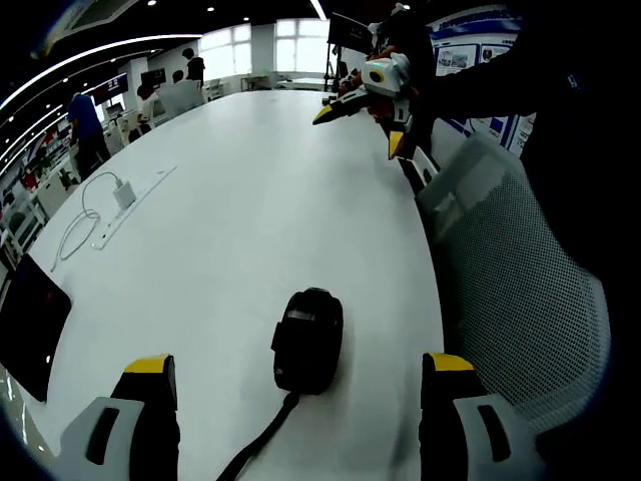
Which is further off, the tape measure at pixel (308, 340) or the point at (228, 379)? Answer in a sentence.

Of the tape measure at pixel (308, 340) and the point at (228, 379), the more remote from the camera is the point at (228, 379).

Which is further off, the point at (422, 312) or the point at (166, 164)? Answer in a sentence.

Of the point at (422, 312) and the point at (166, 164), the more remote from the camera is the point at (166, 164).

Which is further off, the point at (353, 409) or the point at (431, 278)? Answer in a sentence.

Of the point at (353, 409) and the point at (431, 278), the more remote from the camera is the point at (431, 278).

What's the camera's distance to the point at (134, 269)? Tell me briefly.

The depth of the point at (134, 269) is 25.1 centimetres.

